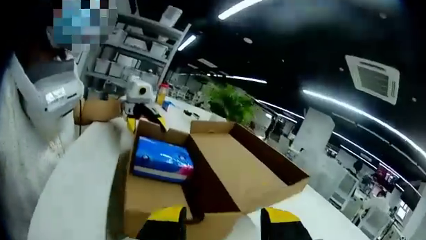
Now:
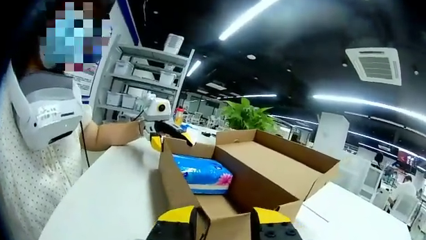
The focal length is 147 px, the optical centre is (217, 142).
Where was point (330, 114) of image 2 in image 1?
[317, 111]
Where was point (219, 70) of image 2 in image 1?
[213, 48]
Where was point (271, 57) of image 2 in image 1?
[268, 45]
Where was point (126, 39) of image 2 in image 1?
[124, 5]
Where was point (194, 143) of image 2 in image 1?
[167, 129]
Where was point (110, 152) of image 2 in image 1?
[92, 129]
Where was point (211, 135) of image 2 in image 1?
[192, 115]
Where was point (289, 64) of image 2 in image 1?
[285, 55]
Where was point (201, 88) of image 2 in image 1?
[191, 62]
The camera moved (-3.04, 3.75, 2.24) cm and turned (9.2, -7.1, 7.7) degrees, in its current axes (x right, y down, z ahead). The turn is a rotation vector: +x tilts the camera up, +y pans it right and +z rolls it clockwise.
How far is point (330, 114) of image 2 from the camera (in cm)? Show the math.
In image 1: (317, 111)
Lens distortion: too large to triangulate
Estimated depth: about 413.9 cm
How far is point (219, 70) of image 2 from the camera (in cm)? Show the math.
In image 1: (213, 48)
Lens distortion: too large to triangulate
Estimated depth: about 432.6 cm
